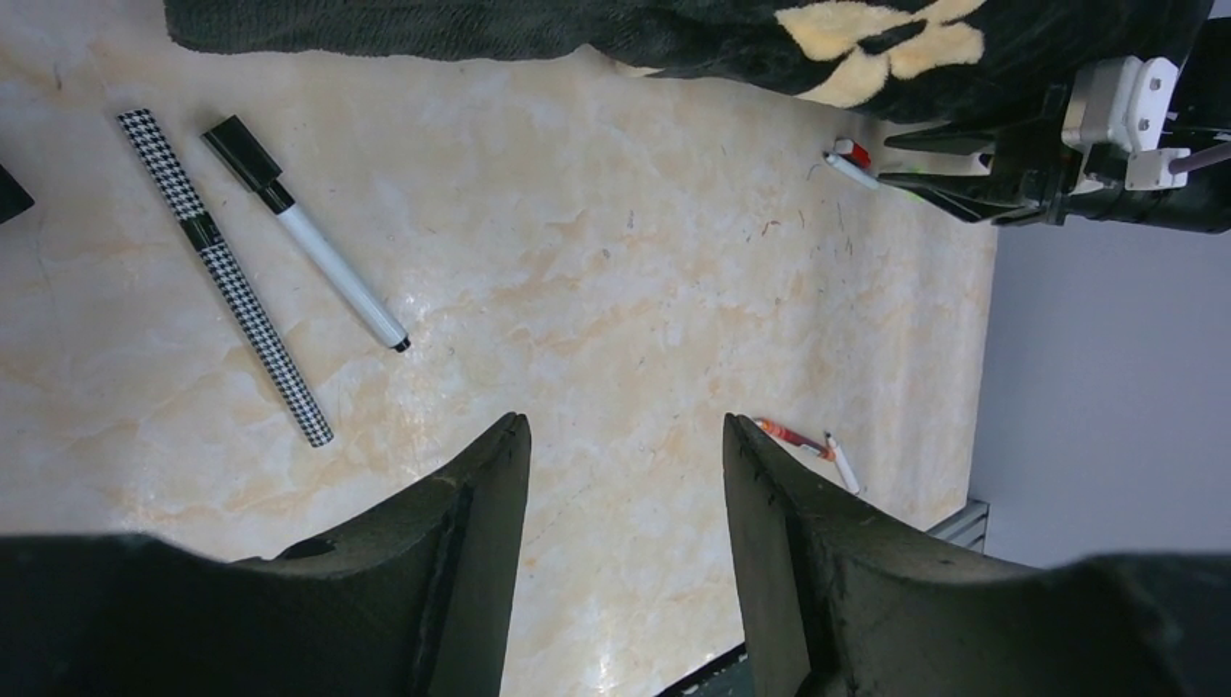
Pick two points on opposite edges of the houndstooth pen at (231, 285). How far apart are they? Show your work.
Real size ≈ 13.1 cm
Opposite edges: (131, 111), (323, 444)
Size in the image = √((323 − 131)² + (444 − 111)²) = 384 px
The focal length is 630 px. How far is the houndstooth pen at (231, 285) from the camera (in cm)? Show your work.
Depth = focal length × real size / size in the image = 630 × 13.1 / 384 = 21.5 cm
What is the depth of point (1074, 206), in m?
0.403
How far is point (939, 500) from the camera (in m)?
0.731
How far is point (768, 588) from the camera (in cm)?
9.9
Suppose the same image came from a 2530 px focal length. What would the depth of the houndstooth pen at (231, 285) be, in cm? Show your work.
Depth = focal length × real size / size in the image = 2530 × 13.1 / 384 = 86.3 cm
